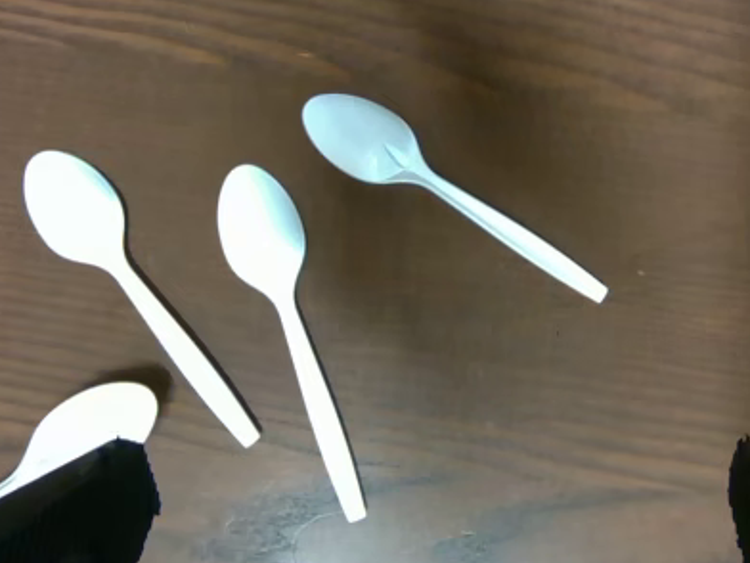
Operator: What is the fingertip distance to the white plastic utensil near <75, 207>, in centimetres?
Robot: 25.6
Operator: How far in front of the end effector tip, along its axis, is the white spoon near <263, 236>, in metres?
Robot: 0.189
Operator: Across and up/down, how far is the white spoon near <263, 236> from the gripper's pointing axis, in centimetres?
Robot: left: 7.8, then down: 4.5
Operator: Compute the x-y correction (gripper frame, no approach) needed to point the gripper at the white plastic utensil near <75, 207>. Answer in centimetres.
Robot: left: 16.5, then down: 3.3
